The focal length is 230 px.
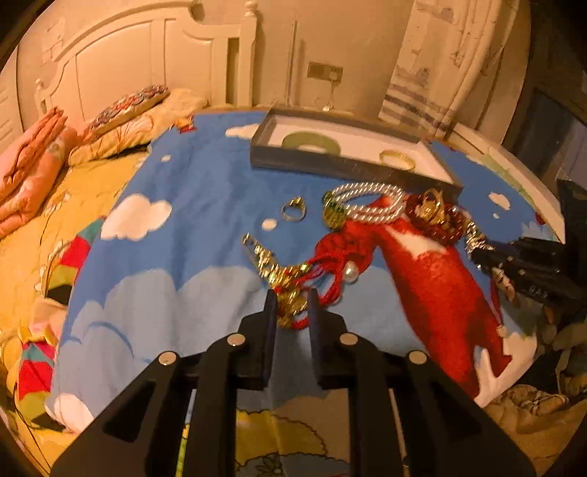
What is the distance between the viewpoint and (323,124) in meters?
0.360

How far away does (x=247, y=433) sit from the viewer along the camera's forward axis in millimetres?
89

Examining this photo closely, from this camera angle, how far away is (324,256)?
6.94 inches

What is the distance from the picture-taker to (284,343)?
13.0cm

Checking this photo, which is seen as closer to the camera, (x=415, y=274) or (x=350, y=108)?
(x=415, y=274)

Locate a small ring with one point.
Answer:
[294, 212]

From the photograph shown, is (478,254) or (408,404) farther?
(478,254)

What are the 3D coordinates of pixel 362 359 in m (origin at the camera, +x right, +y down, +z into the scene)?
(0.023, 0.039, 0.066)

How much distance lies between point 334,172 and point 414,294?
0.525 ft

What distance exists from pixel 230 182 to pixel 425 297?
0.218m

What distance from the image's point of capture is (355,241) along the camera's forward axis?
194 millimetres

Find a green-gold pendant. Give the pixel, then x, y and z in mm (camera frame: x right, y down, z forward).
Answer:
(334,217), at (38, -22, 205)

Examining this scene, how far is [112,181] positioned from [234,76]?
29.32 inches

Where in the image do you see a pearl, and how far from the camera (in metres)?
[350,272], 0.164 metres

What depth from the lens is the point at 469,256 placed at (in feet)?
0.640

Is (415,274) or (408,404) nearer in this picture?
(408,404)

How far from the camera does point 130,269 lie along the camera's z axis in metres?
0.145

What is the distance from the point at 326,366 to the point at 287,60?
1188mm

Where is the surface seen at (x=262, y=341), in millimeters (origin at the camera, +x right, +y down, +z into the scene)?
(-11, 37, 78)

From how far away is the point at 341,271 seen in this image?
16.8cm
